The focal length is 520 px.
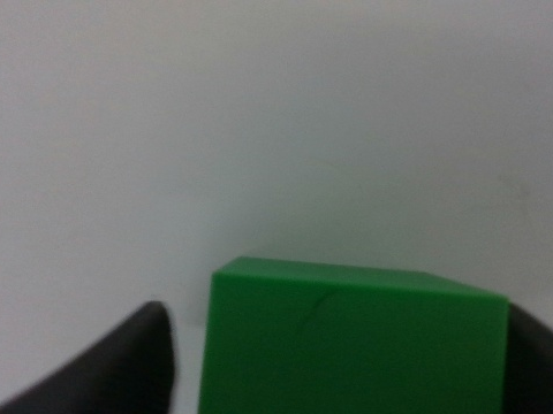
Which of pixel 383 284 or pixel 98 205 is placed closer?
pixel 383 284

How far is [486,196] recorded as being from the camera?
0.13 m

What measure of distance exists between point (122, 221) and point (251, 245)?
33 mm

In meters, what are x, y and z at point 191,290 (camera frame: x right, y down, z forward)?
(-0.021, 0.021, 0.132)

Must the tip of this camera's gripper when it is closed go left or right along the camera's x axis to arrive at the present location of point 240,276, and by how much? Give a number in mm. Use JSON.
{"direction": "left", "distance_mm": 18}

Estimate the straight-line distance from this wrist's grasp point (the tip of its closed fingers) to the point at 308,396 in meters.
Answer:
0.03

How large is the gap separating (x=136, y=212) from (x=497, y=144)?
3.72 inches

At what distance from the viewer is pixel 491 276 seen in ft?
0.44

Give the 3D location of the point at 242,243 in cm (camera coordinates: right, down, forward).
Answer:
(-0.9, 0.9, 13.3)

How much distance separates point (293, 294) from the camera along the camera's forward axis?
0.09 m

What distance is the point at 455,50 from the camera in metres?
0.13

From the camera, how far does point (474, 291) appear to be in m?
0.10

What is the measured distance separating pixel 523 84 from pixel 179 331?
110 mm

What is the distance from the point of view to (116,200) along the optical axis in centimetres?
13.2

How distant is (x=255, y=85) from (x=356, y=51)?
1.09 inches

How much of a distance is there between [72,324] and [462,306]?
9.3 cm

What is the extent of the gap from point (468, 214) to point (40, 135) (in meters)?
0.11

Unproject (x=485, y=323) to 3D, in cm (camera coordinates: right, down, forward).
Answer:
(3.8, 2.1, 9.3)

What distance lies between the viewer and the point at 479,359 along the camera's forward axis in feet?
0.30

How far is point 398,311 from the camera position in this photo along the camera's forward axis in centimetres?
9.0

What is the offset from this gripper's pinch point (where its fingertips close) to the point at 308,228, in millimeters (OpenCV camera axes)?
(-3, -26, 15)

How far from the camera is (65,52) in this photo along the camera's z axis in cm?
13.3

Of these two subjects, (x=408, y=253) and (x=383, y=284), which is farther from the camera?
(x=408, y=253)

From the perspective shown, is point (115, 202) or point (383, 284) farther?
point (115, 202)
